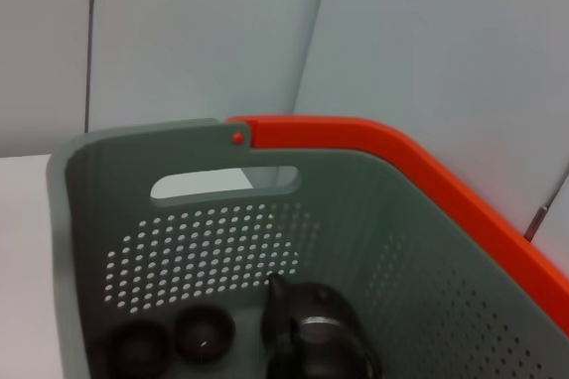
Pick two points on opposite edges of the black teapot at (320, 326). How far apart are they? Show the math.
Physical size: about 8.0 cm
Edge pixels: (261, 326), (359, 326)
Size in the image = 359 - 261 = 98 px
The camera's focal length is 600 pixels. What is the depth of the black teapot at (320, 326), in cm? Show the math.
Depth = focal length * physical size / size in the image = 600 * 8.0 / 98 = 49.0 cm
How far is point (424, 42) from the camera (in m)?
0.498
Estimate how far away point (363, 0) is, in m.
0.586
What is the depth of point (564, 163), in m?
0.372
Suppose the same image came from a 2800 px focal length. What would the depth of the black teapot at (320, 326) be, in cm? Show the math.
Depth = focal length * physical size / size in the image = 2800 * 8.0 / 98 = 228.6 cm
